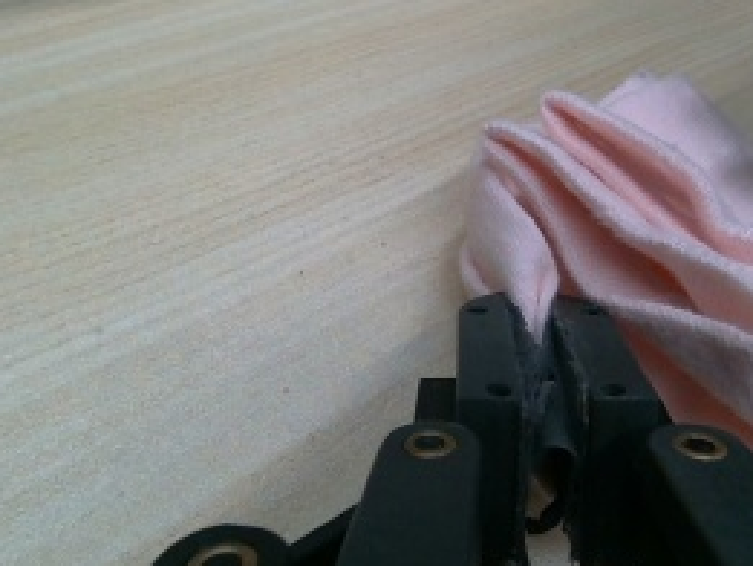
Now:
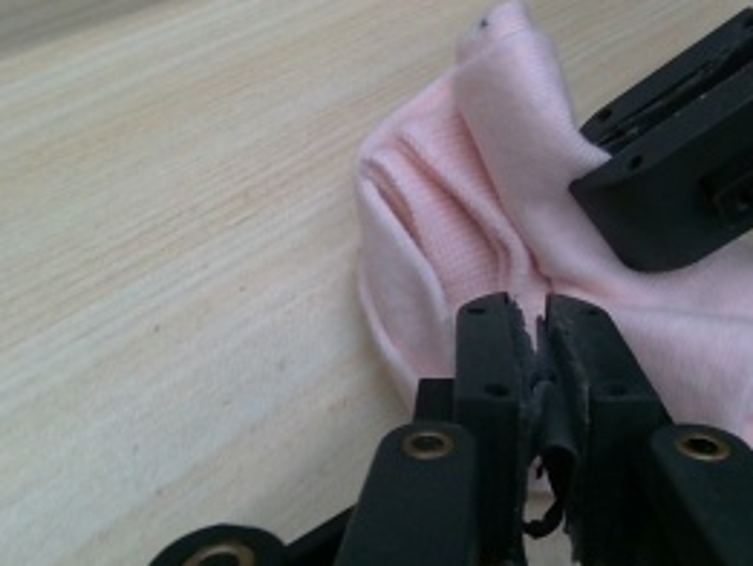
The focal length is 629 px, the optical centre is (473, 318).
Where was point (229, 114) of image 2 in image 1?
[358, 78]
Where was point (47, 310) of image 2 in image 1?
[188, 243]
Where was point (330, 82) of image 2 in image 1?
[452, 62]
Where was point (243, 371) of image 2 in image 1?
[387, 326]
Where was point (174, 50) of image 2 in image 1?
[302, 11]
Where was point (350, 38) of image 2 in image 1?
[468, 25]
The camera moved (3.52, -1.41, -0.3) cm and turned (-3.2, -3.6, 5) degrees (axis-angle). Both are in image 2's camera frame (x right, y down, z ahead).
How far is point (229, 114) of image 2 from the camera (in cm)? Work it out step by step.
Same point in image 1: (358, 78)
Lens distortion: small
Without the rotation = (358, 78) rotated by (3.2, 3.6, -5) degrees = (374, 49)
Parallax in x = 374 - 229 = 145 px
Pixels from centre = 374 - 473 = -99 px
Depth = (focal length * move right - pixels from centre * move ahead) / parallax = (629 * 3.52 - (-99) * (-0.3)) / 145 = (2214.08 - 29.7) / 145 = 2184.38 / 145 = 15.1 cm
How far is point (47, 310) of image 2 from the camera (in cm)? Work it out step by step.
Same point in image 1: (188, 243)
Lens distortion: small
Without the rotation = (188, 243) rotated by (3.2, 3.6, -5) degrees = (226, 233)
Parallax in x = 226 - 47 = 179 px
Pixels from centre = 226 - 473 = -247 px
Depth = (focal length * move right - pixels from centre * move ahead) / parallax = (629 * 3.52 - (-247) * (-0.3)) / 179 = (2214.08 - 74.1) / 179 = 2139.98 / 179 = 12.0 cm
